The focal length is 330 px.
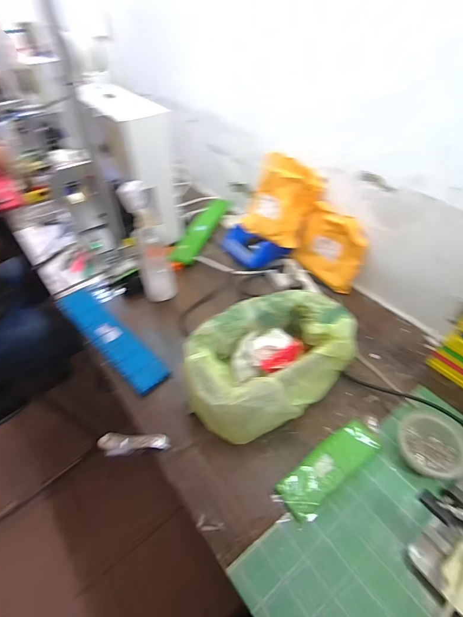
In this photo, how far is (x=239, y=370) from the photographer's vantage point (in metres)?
0.586

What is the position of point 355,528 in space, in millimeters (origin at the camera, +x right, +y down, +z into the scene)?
(170, 301, 456)

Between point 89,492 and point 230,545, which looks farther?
point 89,492

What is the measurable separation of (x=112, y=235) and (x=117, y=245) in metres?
0.031

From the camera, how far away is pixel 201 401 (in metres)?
0.527

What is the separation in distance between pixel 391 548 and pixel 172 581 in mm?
952

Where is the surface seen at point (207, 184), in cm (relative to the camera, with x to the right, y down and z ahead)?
(-8.1, -41.7, 109.5)

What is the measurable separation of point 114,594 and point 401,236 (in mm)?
1303

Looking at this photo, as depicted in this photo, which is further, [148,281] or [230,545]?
[148,281]

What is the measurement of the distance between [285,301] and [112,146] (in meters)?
0.522

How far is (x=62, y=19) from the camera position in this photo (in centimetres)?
115.5

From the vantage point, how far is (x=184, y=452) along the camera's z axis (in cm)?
53.7

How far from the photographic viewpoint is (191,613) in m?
1.031

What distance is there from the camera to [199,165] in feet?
3.591

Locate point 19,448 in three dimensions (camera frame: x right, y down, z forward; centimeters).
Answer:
(-77.9, 51.5, 121.9)

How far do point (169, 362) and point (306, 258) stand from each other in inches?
16.98

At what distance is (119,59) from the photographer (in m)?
1.265

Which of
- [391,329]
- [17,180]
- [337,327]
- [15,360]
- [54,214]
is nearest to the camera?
[337,327]

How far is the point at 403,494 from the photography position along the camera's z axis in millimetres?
489

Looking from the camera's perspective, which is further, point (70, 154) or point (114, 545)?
point (70, 154)

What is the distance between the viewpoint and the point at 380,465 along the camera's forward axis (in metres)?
0.513

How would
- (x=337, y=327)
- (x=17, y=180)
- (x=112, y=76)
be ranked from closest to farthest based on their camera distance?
(x=337, y=327), (x=17, y=180), (x=112, y=76)

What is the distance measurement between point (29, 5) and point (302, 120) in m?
1.034
